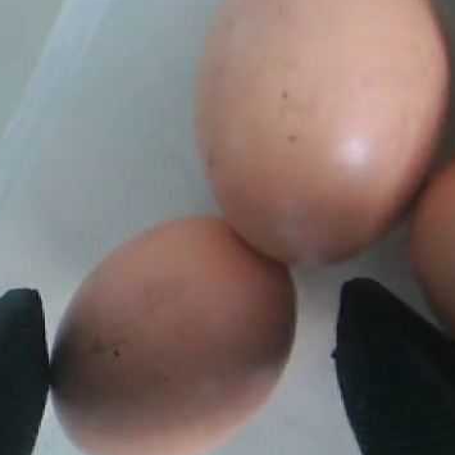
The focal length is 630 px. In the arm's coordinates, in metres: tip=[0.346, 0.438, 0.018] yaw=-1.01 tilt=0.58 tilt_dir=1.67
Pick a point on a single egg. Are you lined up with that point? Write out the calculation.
Single egg: at (171, 346)
Where the gripper would land: (191, 331)
Offset right in the image ~ 0.005 m (as if seen from straight overhead; perspective puts the point's pixel left of the landing spot)
Offset up in the image ~ 0.005 m (as if seen from straight overhead; perspective puts the point's pixel below the landing spot)
Image right, in the arm's axes = (cos(yaw), sin(yaw)) = (cos(-1.01), sin(-1.01)) = (0.532, -0.847)
Image up, in the arm's axes = (-sin(yaw), cos(yaw)) = (0.847, 0.532)
Move = offset right * image right + offset up * image up = 0.005 * (0.532, -0.847) + 0.005 * (0.847, 0.532) = (0.007, -0.002) m
New position = tip + move = (0.346, 0.438) + (0.007, -0.002) = (0.353, 0.436) m
Distance to move = sqrt(0.007**2 + (-0.002)**2) = 0.007 m
Lined up (within 0.02 m)? 0.007 < 0.02, so yes
